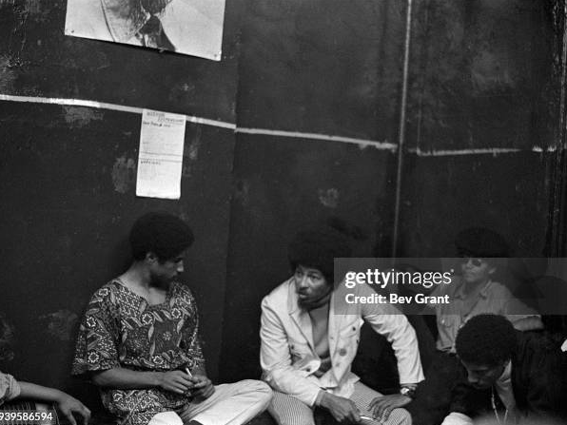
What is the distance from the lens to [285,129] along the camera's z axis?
16.1ft

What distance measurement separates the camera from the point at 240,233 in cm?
480

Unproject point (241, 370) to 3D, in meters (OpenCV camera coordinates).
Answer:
(-0.27, 0.99, 4.82)

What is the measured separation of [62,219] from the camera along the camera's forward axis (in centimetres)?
394

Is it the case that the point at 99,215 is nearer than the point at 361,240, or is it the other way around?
the point at 99,215

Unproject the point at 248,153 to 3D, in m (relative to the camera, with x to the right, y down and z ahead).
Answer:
(-0.22, -0.37, 4.82)

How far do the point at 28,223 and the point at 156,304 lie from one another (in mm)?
773

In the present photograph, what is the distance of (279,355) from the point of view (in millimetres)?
4049

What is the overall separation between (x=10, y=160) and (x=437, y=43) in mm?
2777

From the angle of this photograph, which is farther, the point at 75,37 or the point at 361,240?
the point at 361,240

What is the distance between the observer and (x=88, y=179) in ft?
13.1

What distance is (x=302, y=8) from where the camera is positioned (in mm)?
4952

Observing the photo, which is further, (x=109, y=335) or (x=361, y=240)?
(x=361, y=240)

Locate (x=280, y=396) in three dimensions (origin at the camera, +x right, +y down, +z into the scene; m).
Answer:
(-0.02, 0.95, 3.97)

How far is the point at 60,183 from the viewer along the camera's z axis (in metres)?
3.93

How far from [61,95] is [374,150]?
2148mm

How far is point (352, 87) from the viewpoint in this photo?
16.8 feet

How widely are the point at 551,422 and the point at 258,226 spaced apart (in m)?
2.15

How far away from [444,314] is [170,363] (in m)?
1.54

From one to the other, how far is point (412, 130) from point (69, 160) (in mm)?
2326

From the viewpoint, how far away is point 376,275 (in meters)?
4.70
